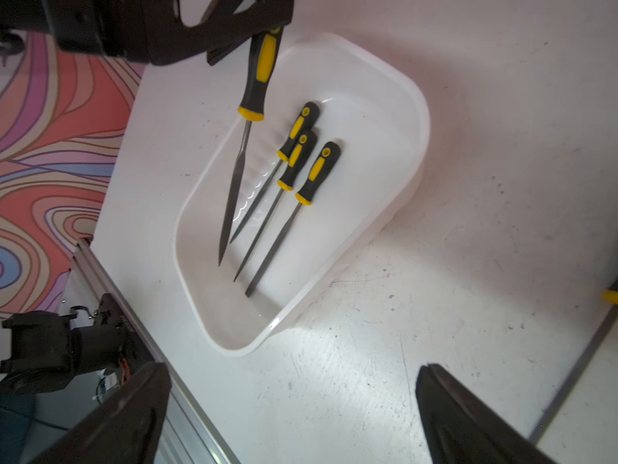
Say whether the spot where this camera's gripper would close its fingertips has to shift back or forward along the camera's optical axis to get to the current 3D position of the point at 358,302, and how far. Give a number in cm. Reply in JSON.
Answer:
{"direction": "forward", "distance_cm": 13.7}

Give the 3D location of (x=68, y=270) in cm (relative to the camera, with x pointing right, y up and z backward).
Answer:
(-57.3, -8.5, -59.0)

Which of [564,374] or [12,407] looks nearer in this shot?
[564,374]

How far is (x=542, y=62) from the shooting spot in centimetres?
19.1

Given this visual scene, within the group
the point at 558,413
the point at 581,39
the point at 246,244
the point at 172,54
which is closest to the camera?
the point at 172,54

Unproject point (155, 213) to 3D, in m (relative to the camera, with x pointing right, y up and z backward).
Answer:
(-0.264, 0.029, -0.431)

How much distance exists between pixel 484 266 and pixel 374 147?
0.417 ft

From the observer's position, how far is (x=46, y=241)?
540 millimetres

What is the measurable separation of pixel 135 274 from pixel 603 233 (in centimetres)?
55.5

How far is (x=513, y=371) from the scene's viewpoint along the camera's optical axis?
17.4 centimetres

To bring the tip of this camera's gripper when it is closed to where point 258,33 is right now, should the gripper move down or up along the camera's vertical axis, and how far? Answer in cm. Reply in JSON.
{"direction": "up", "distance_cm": 16.2}

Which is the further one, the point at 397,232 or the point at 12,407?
the point at 12,407

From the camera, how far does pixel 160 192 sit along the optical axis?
430 millimetres

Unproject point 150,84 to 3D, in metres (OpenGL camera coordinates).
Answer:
(-0.323, 0.278, -0.511)

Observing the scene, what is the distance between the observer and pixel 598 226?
16.5 centimetres

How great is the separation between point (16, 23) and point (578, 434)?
13.59 inches

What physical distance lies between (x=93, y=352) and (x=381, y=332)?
0.41 m

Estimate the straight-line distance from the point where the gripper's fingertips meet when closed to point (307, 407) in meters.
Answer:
0.18

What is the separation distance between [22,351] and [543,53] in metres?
0.58

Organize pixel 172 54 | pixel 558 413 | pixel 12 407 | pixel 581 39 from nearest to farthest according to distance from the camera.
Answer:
pixel 172 54 < pixel 558 413 < pixel 581 39 < pixel 12 407

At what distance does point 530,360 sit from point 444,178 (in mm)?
127

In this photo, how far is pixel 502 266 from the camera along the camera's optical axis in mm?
185

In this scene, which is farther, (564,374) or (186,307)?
(186,307)

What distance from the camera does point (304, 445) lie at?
9.42 inches

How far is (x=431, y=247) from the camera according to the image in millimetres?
208

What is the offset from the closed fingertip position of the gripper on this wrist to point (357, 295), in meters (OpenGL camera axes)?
(0.046, -0.002, -0.138)

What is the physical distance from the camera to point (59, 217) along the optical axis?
1.773 ft
